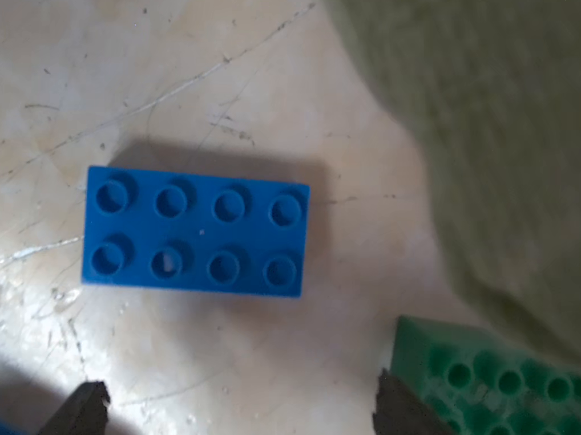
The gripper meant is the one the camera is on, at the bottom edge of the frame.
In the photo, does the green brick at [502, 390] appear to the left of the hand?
No
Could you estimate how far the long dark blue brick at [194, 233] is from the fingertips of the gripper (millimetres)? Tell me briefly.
That's about 45 mm.
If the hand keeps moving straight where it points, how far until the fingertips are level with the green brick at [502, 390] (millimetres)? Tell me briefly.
The green brick at [502, 390]: 19 mm.
